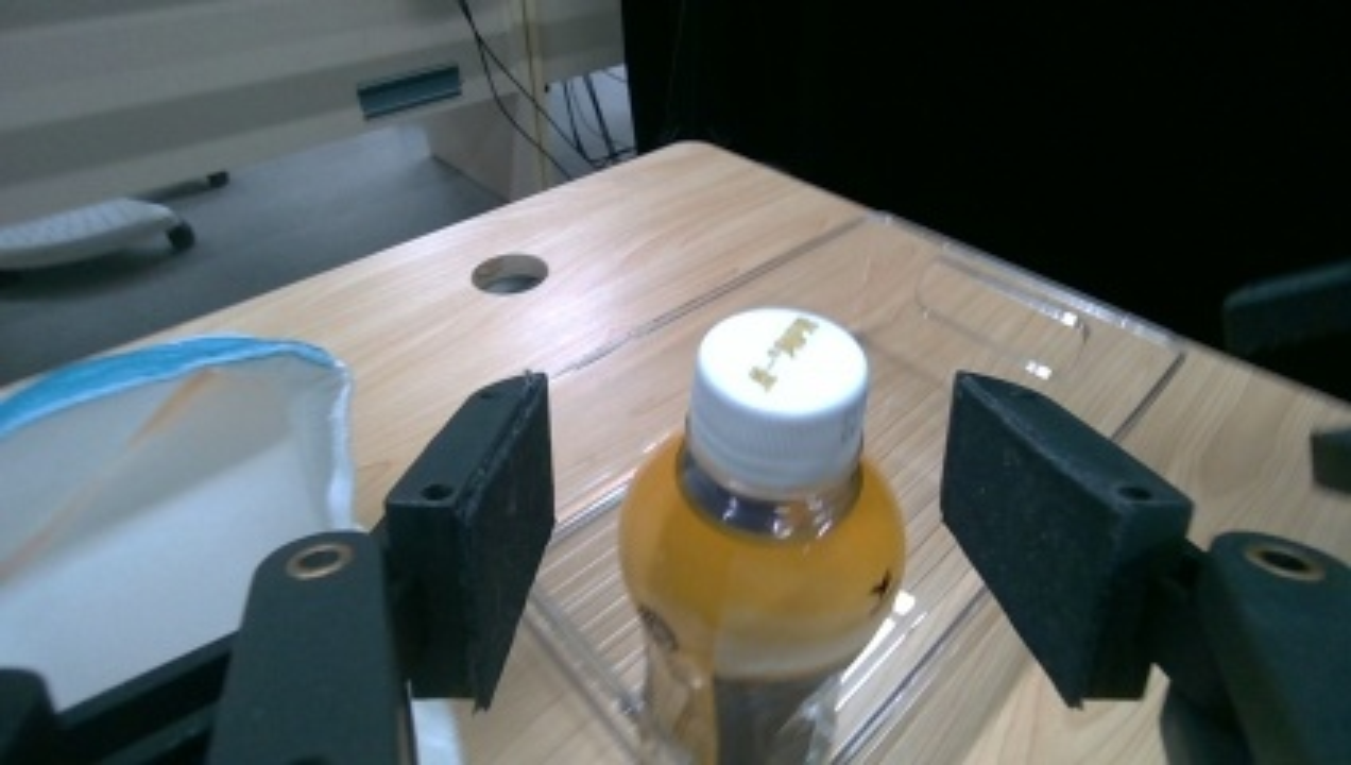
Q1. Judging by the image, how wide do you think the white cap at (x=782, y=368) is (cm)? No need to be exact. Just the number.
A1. 3

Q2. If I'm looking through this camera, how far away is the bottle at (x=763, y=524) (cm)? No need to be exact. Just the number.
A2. 12

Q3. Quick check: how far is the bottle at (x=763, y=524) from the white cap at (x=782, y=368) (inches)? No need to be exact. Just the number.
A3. 1

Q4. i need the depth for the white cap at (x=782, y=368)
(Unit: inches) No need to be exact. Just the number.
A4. 5

